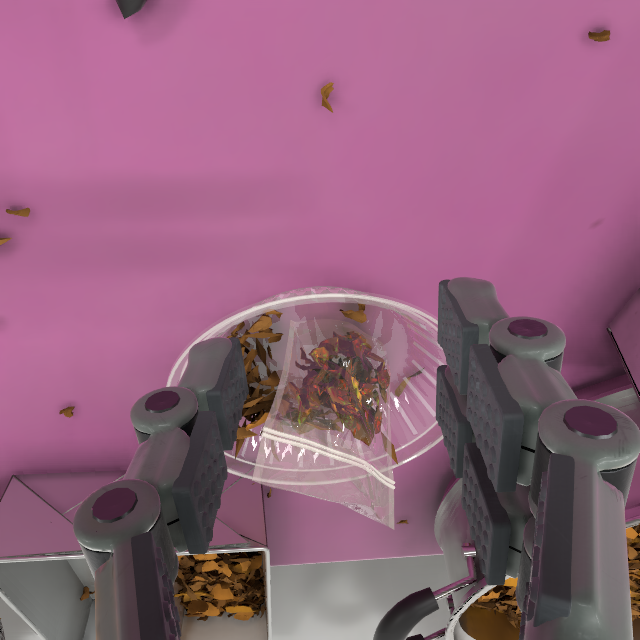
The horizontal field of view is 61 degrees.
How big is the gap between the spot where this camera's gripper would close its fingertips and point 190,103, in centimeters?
14.3

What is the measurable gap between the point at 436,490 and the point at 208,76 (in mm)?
383

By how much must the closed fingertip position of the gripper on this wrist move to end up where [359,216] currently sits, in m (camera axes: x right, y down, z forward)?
(0.014, -0.065, 0.125)

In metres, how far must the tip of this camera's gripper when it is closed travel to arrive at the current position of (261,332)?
0.167

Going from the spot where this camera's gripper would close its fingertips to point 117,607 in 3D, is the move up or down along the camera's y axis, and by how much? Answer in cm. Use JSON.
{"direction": "down", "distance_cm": 2.8}

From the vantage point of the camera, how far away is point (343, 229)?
0.902ft

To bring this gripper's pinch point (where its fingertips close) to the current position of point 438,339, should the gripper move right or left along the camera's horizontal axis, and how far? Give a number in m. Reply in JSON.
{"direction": "right", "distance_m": 0.026}

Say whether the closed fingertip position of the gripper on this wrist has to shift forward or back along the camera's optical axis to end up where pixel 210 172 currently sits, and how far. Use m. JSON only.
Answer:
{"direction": "forward", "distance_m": 0.102}

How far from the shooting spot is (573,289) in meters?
0.317

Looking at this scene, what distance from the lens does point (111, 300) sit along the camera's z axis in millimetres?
295

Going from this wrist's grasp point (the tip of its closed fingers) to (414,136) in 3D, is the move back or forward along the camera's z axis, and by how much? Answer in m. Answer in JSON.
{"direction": "forward", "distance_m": 0.098}

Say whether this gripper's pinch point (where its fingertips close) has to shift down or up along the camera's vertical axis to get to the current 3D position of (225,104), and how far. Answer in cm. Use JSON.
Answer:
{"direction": "up", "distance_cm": 10.3}

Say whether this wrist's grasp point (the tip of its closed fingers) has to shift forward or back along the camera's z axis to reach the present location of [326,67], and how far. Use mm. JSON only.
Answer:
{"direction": "forward", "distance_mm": 74}

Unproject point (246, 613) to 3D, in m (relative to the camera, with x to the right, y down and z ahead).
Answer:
(-0.073, 0.293, 0.546)

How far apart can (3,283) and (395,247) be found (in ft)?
0.666

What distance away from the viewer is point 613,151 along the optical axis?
256 mm

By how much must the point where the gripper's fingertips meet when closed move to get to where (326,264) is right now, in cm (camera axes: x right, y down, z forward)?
(-0.2, -4.4, 14.5)

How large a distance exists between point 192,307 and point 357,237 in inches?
3.92

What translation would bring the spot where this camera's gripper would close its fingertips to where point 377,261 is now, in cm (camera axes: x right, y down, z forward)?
(2.5, -4.6, 14.6)

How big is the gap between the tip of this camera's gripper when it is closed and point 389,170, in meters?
0.140
